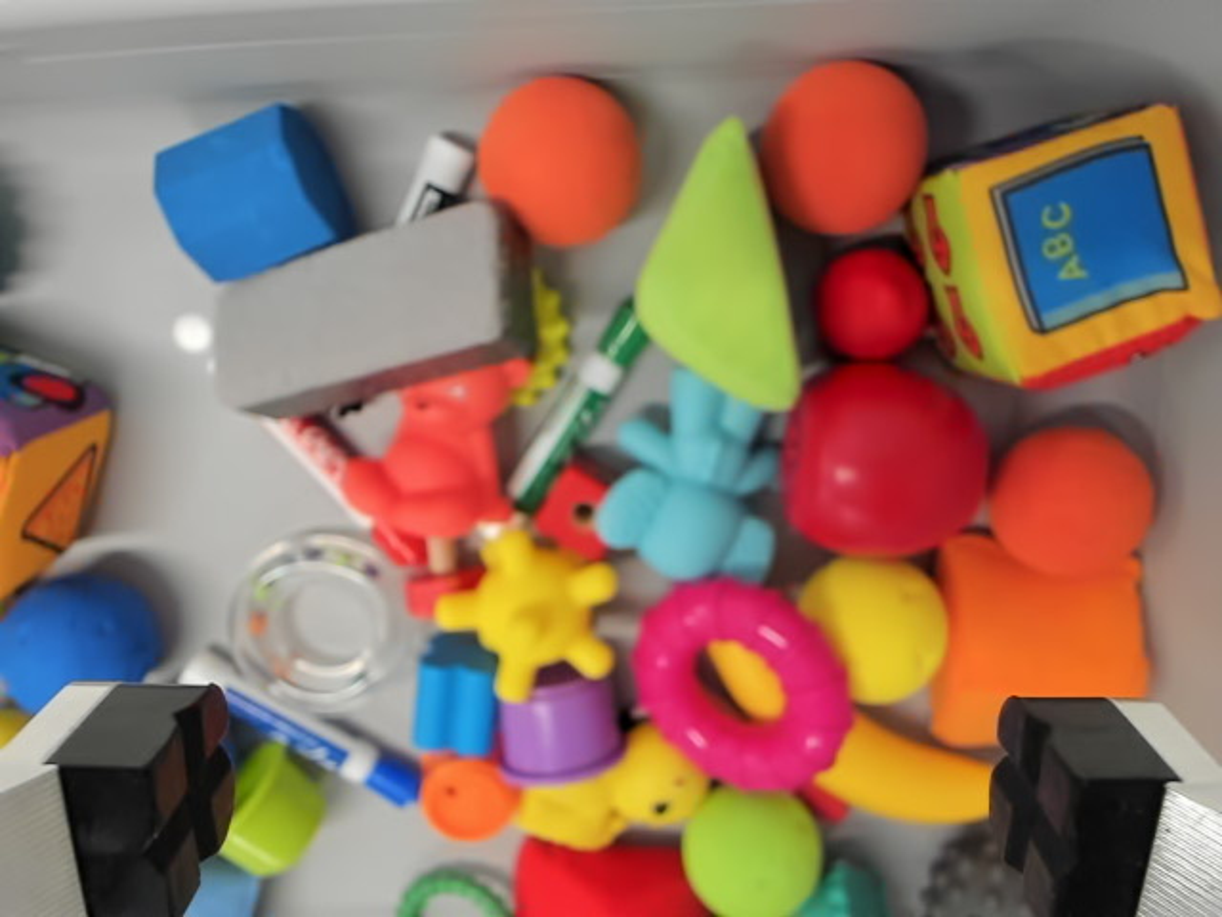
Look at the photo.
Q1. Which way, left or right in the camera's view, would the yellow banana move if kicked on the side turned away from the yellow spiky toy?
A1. left

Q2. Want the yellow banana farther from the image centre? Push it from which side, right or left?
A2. left

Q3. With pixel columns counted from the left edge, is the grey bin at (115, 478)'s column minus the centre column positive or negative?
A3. negative

